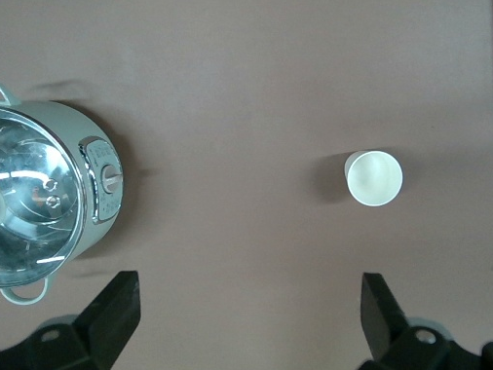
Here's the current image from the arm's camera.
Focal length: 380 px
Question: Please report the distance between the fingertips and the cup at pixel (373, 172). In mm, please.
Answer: 440mm

